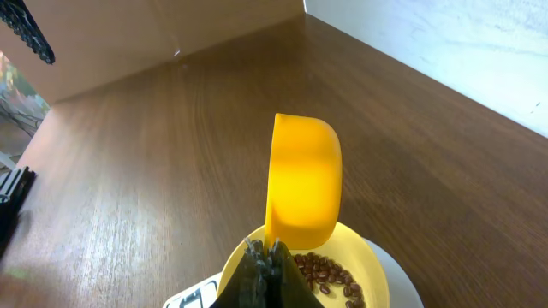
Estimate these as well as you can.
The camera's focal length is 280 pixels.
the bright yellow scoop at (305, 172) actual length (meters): 0.054
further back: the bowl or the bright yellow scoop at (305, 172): bowl
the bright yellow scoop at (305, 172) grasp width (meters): 0.030
